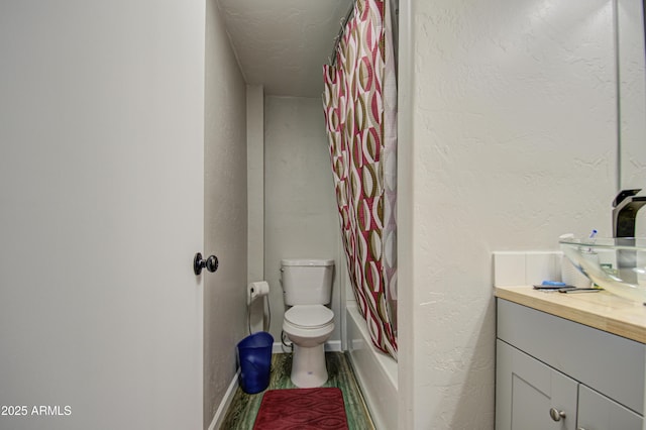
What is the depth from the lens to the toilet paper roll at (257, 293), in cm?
223.4
